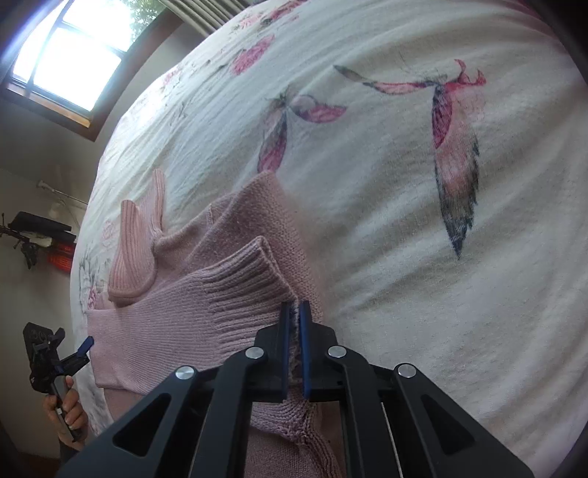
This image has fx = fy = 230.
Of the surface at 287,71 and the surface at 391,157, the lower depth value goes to the surface at 391,157.
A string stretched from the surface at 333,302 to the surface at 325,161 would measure 8 centimetres.
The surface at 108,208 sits 38 centimetres from the camera.
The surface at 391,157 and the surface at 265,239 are 8 centimetres apart.
